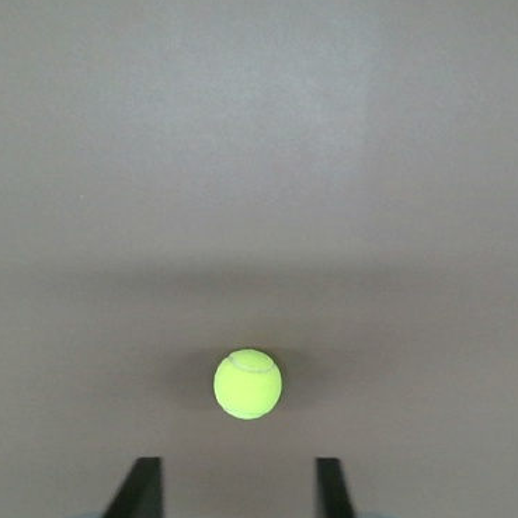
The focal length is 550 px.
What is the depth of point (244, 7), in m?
0.463
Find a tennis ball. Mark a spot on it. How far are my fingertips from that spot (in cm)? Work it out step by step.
Where the fingertips would meet: at (236, 485), depth ≈ 16.4 cm
Tennis ball: at (246, 379), depth ≈ 46.5 cm
Ahead = object depth - fingertip depth = 46.5 - 16.4 = 30.1 cm
Right of the fingertips ≈ -1.1 cm
Down from the fingertips ≈ 2.3 cm
Straight-line distance = √(ahead² + right² + down²) = √(30.1² + (-1.1)² + 2.3²) = 30.2 cm
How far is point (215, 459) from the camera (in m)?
0.558
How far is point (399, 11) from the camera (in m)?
0.465
